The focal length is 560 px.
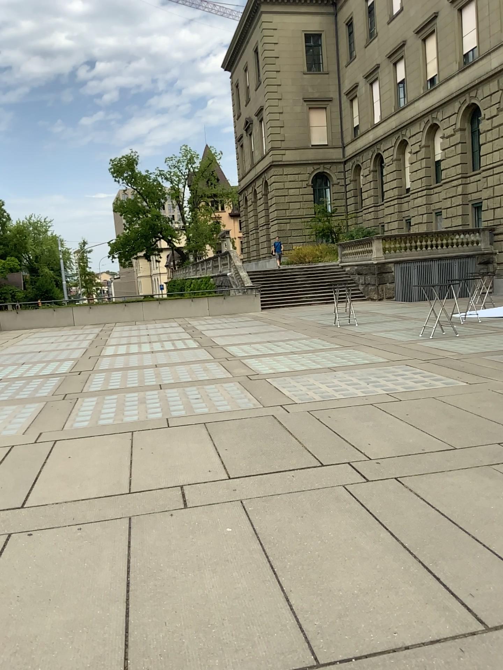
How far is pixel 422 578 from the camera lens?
271cm

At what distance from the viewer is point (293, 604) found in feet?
8.42

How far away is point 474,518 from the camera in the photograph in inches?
131

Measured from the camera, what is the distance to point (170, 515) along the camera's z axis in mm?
3607

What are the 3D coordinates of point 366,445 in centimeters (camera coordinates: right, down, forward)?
(98, 96, 477)

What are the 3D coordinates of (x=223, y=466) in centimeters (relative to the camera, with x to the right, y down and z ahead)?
(-24, 106, 445)

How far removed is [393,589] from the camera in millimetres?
2639

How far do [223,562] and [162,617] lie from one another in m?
0.51

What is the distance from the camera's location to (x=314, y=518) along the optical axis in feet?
11.3

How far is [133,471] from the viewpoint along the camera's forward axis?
175 inches

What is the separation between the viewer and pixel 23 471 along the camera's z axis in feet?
15.0

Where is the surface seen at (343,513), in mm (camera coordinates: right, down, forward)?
(569, 1131, 3502)

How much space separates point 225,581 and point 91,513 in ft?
4.35

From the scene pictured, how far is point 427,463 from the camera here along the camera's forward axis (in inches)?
168
